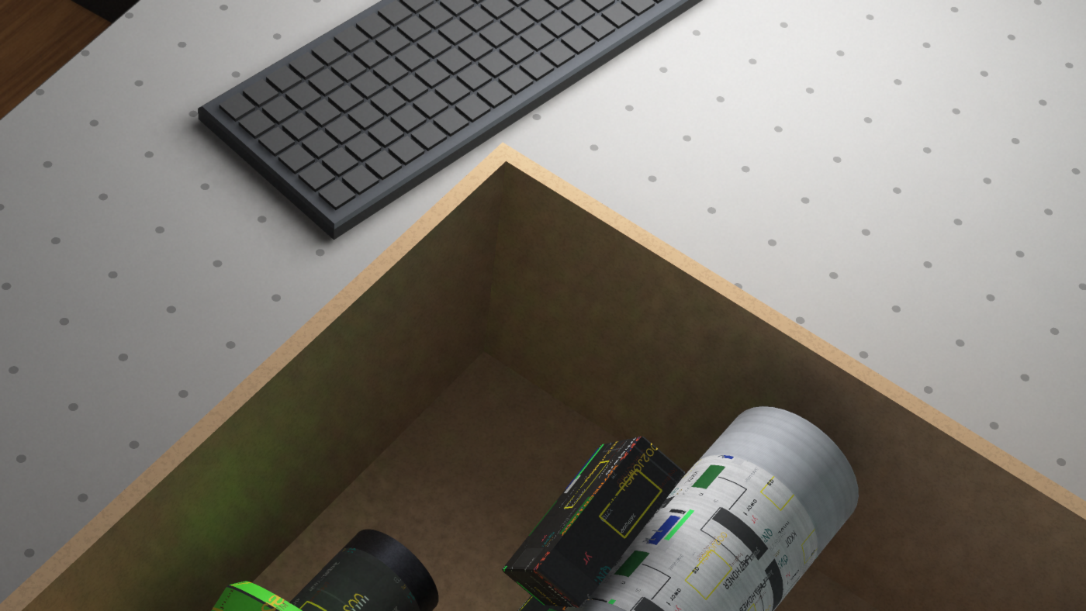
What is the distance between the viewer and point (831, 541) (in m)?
1.186

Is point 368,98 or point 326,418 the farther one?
point 368,98

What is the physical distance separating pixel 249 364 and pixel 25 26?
4.018 feet

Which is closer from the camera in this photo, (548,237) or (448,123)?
(548,237)

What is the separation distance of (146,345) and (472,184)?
0.247m

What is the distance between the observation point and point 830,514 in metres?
1.076

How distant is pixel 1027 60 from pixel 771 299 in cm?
29.3

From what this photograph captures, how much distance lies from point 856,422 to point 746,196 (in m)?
0.305

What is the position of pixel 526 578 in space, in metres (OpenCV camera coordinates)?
(-0.008, 0.130, 1.039)

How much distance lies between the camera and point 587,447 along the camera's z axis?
1.249 metres

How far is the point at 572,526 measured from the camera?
1008 millimetres

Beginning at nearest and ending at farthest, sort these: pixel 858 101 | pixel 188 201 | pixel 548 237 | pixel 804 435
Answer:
pixel 804 435, pixel 548 237, pixel 188 201, pixel 858 101

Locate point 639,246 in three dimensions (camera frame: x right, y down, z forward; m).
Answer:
(0.050, -0.031, 1.129)

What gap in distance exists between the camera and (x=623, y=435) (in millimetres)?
1249

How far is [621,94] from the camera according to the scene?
1.429 meters

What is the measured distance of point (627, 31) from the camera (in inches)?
56.96

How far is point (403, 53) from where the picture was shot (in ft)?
4.628
